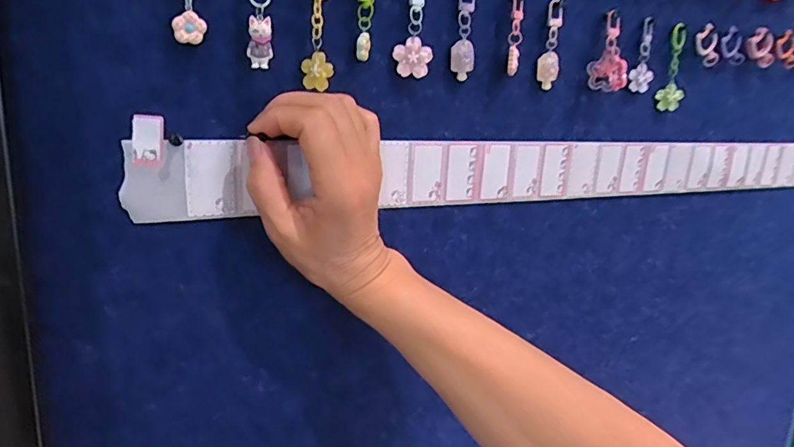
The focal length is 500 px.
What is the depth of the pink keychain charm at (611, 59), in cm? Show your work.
Edge pixels: (611, 10), (611, 92)
True span ≈ 7.0 cm
Span in the image = 92 - 10 = 82 px
Distance = focal length * true span / span in the image = 500 * 7.0 / 82 = 42.7 cm
